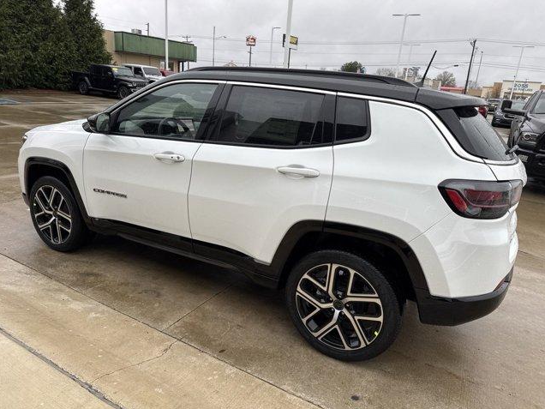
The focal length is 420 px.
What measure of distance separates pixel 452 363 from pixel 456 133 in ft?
5.01

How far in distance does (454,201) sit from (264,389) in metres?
1.50

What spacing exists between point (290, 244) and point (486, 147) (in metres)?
1.30

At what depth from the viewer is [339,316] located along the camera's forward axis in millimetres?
2648

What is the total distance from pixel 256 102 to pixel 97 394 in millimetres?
2045

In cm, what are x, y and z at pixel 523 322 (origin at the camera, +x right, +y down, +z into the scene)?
(198, 93, 328)

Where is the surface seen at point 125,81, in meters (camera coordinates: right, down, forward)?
(-7.96, -6.64, 22.52)

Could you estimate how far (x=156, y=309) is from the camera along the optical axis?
3.17m

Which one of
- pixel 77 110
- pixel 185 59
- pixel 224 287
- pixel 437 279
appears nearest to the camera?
pixel 437 279

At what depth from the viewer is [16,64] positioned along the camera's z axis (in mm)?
21802

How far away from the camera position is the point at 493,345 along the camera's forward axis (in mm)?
2964

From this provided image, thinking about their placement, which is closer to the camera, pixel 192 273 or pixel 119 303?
pixel 119 303

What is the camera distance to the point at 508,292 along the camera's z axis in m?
3.75

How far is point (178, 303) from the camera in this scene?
3.28 m

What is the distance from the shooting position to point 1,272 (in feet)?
11.6

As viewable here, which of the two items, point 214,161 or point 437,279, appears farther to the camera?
point 214,161

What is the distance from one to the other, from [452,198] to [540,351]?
1589mm

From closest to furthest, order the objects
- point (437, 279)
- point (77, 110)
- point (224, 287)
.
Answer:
point (437, 279), point (224, 287), point (77, 110)

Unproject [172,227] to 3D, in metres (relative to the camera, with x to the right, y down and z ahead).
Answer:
(-0.78, 0.18, 3.23)

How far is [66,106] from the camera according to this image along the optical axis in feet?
56.2

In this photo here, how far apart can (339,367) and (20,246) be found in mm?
3294

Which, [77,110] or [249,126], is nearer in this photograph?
[249,126]

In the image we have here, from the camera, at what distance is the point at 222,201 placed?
114 inches
